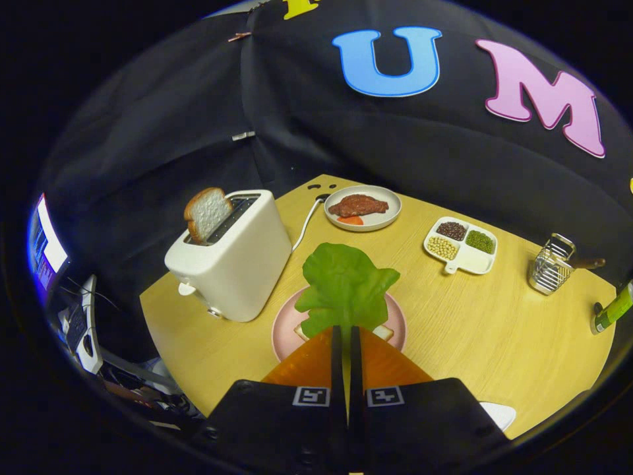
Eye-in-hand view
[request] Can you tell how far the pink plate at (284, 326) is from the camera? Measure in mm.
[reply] 309
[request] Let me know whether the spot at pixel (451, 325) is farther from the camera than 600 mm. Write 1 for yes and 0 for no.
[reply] 0
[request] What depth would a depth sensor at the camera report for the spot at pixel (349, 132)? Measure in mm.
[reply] 621
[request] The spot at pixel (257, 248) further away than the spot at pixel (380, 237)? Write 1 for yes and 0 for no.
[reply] 0
